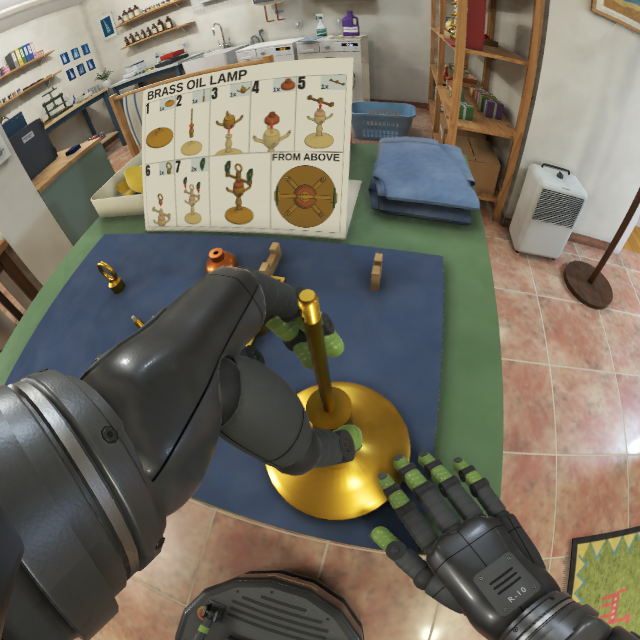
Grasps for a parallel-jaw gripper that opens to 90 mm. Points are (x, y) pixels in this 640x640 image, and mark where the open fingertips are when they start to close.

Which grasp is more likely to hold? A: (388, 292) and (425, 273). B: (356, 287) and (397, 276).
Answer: B

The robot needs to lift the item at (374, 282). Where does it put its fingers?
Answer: [[364, 275], [387, 278]]

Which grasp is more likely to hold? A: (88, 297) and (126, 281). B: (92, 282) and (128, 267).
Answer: B

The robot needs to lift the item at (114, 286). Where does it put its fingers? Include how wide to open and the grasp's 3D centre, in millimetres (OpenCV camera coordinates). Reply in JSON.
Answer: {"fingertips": [[105, 286], [112, 265]], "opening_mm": 50, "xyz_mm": [-352, -74, 467]}

